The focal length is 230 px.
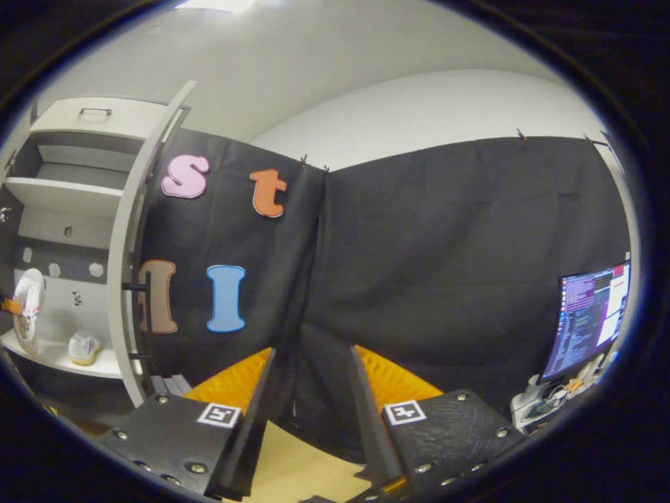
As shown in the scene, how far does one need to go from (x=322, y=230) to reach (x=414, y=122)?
103.6 cm

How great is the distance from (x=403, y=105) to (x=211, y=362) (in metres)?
2.114

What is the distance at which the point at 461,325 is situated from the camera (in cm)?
66.4

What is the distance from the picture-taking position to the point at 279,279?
972mm

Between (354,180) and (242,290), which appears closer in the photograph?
(242,290)

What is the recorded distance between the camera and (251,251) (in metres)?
0.914

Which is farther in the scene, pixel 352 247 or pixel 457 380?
pixel 352 247

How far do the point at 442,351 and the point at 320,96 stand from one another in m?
2.493

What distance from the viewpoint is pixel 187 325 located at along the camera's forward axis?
2.238ft

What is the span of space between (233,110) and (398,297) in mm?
2602

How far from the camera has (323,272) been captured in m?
1.071

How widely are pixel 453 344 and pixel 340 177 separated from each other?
3.475ft

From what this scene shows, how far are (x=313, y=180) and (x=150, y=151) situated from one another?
108.2 cm

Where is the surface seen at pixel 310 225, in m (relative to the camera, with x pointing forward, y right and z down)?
(1.133, -0.122, -0.152)

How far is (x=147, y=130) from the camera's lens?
31.6cm

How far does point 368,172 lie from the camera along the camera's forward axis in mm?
1075

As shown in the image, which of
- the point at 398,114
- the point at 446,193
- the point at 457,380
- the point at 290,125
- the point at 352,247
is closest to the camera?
the point at 457,380

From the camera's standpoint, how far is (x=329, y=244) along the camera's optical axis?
3.591 ft

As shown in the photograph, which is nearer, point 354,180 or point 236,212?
point 236,212

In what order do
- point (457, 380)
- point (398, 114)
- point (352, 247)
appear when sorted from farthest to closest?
point (398, 114)
point (352, 247)
point (457, 380)

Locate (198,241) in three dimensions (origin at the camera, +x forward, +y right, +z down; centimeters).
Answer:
(75.7, -52.9, -4.8)

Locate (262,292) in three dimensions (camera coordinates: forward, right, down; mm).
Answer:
(921, -315, 202)

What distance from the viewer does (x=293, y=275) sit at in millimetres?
1022
